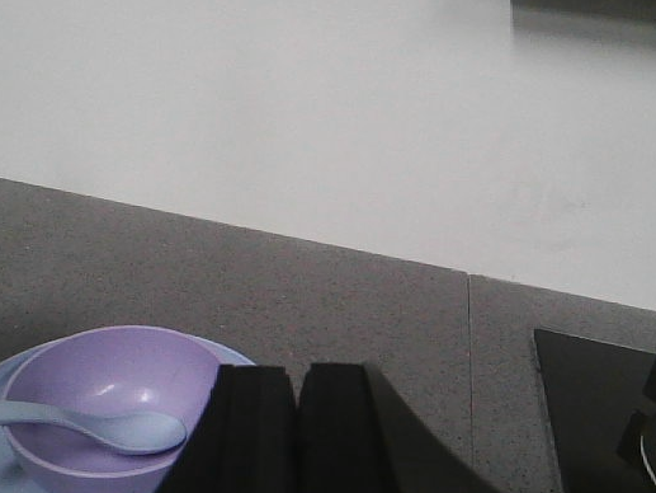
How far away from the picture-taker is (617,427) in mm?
501

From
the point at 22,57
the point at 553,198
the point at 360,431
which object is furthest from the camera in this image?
the point at 22,57

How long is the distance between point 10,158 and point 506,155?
59.9 cm

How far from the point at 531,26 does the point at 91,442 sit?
0.526 m

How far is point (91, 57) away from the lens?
2.331 feet

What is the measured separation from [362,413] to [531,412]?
1.484 ft

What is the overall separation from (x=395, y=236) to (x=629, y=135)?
0.255 metres

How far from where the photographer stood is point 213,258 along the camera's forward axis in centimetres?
67.2

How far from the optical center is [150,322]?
55.0 cm

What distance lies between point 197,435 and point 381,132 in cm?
61.3

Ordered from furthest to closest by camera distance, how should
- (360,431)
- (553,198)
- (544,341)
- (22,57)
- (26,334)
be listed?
(22,57) → (553,198) → (544,341) → (26,334) → (360,431)

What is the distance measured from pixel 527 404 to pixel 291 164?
14.06 inches

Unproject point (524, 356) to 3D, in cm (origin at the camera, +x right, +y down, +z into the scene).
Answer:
(17.8, 10.0, 58.3)

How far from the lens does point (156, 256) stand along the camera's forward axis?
0.661m

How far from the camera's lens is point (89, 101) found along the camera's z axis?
732 millimetres

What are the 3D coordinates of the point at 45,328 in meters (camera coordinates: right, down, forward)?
(-0.238, 0.069, 0.522)

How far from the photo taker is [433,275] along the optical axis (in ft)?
2.310

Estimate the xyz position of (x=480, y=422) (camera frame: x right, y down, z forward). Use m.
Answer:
(0.116, 0.134, 0.490)

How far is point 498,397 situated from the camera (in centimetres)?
52.1

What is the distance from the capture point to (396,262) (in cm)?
71.9

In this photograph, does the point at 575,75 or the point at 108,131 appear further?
the point at 108,131

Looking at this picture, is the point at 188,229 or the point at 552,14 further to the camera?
the point at 188,229

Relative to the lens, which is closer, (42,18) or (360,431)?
(360,431)
